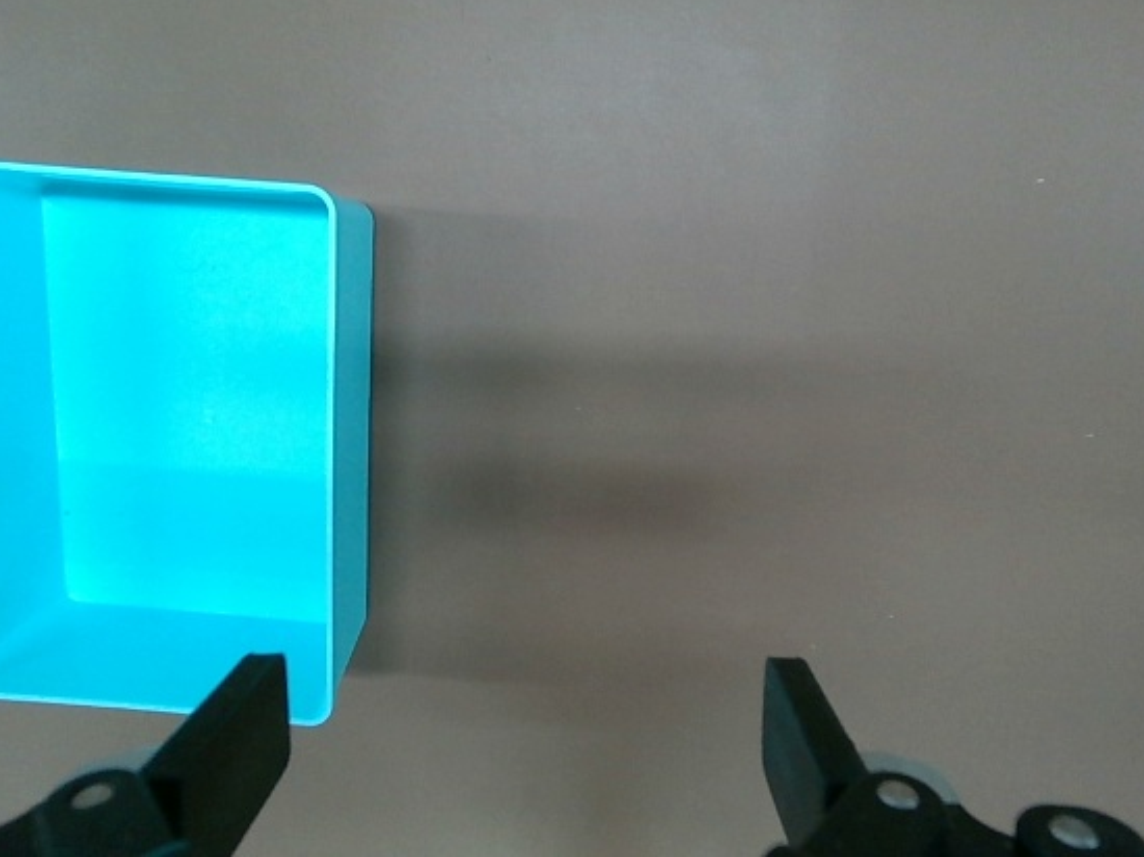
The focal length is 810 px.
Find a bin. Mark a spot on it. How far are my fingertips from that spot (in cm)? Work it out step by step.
Where the fingertips would meet: at (529, 671), depth ≈ 16.4 cm
Bin: at (140, 444), depth ≈ 55.9 cm
Ahead = object depth - fingertip depth = 55.9 - 16.4 = 39.5 cm
Right of the fingertips ≈ -29.7 cm
Down from the fingertips ≈ -0.8 cm
Distance = √(ahead² + right² + down²) = √(39.5² + (-29.7)² + (-0.8)²) = 49.4 cm
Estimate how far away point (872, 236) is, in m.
0.52
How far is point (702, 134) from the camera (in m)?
0.51
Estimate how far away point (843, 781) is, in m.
0.11
